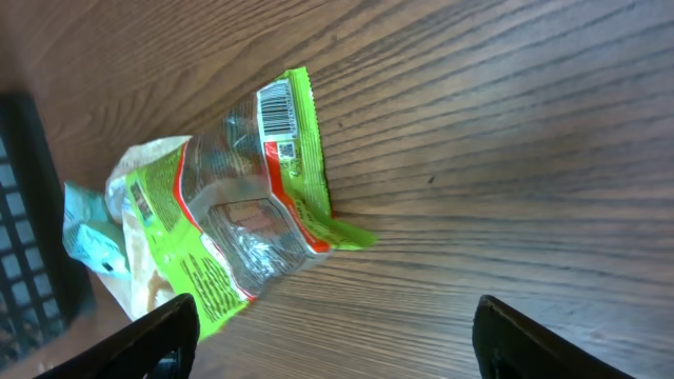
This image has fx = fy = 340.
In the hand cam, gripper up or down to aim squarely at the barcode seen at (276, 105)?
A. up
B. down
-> A.
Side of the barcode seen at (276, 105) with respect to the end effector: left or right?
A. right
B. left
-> B.
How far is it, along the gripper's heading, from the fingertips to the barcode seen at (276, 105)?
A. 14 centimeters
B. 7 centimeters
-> A.
